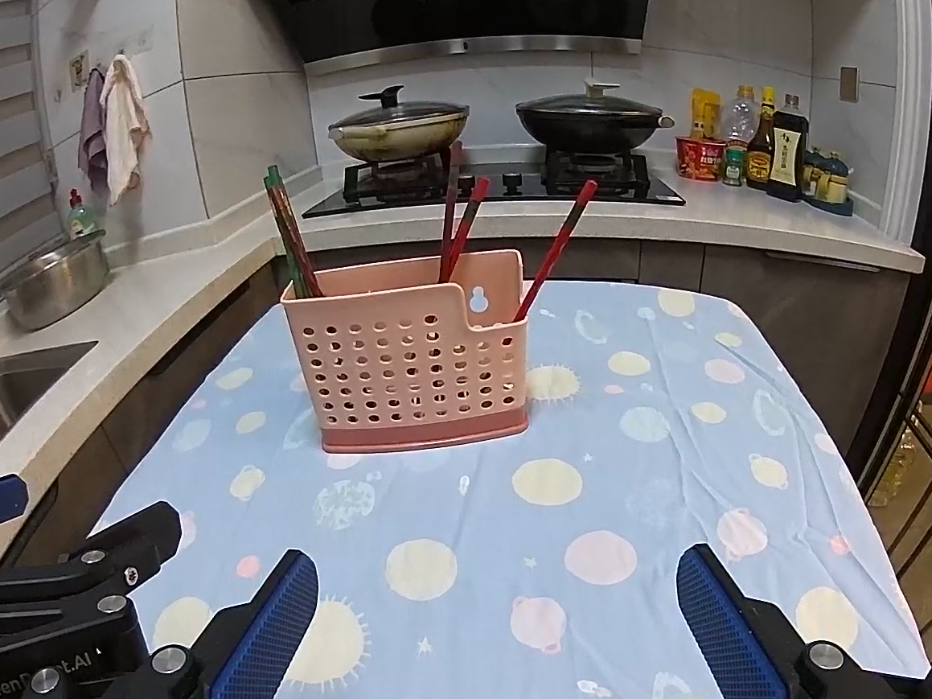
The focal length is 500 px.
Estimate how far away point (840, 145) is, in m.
0.933
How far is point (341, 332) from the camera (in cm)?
35.6
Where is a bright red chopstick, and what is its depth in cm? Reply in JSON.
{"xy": [587, 191], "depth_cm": 33.9}
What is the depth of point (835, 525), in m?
0.330
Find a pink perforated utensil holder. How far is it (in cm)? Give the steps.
Pixel: (404, 359)
Opposite edges: (301, 365), (525, 342)
Apparent size = √((525 - 301)² + (365 - 342)²) = 225 px
Physical size ≈ 18.0 cm
Depth = focal length · physical size / apparent size = 500 · 18.0 / 225 = 40.0 cm
